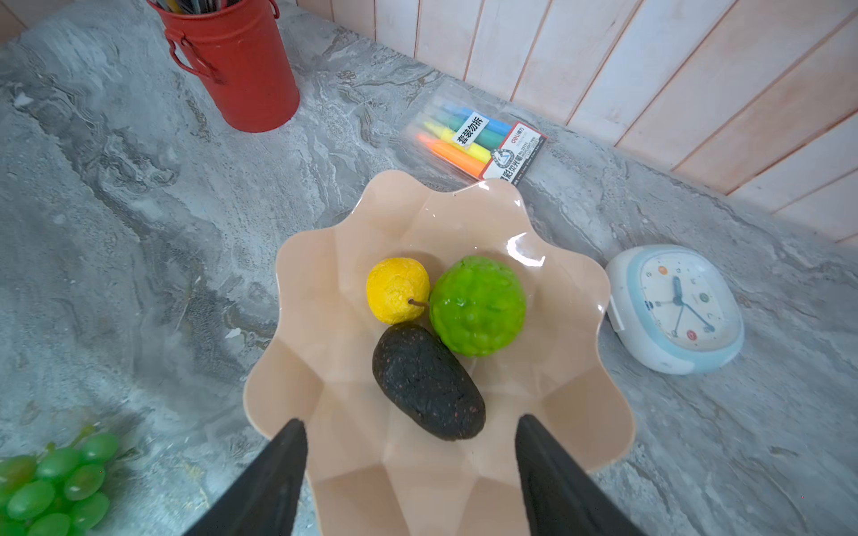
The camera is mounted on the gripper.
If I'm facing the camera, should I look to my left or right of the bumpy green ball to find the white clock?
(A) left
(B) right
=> A
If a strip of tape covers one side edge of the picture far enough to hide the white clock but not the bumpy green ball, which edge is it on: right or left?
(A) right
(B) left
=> A
